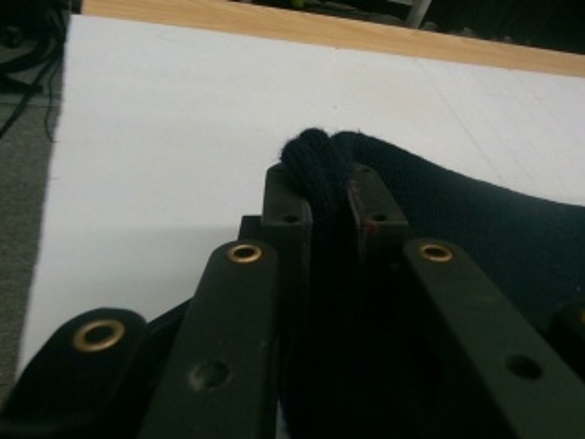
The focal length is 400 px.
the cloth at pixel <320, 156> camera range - 0.100 meters.
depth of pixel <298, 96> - 0.280 meters.
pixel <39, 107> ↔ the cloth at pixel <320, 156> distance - 1.312 meters.
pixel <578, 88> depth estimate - 0.426 meters.
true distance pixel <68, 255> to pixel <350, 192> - 0.132 meters.
